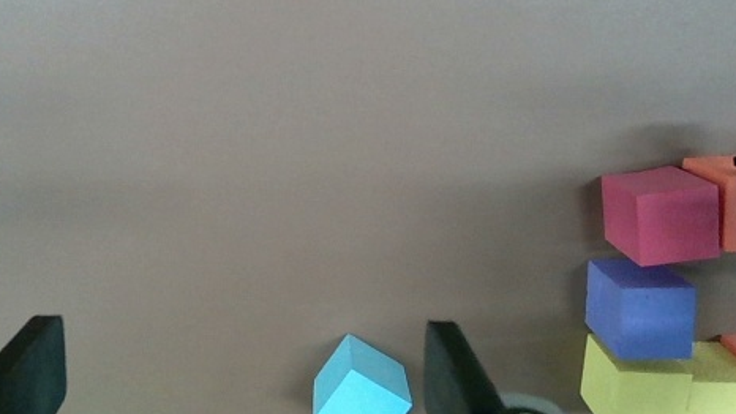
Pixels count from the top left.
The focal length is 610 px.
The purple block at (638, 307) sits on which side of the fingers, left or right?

Right

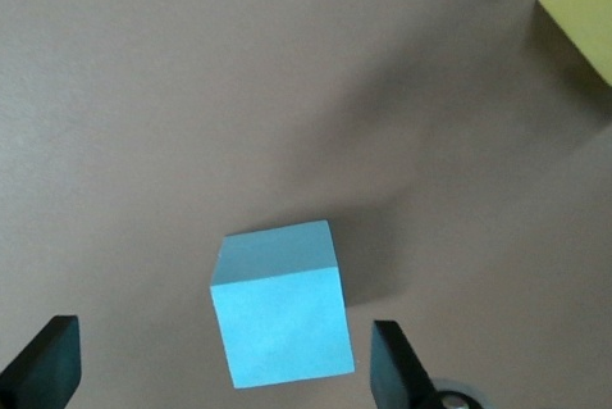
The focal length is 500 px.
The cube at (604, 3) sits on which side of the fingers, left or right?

Right

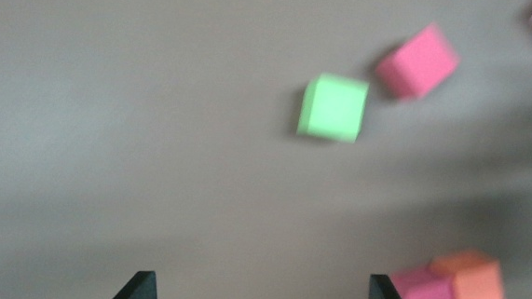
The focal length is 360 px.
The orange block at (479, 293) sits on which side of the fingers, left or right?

Right

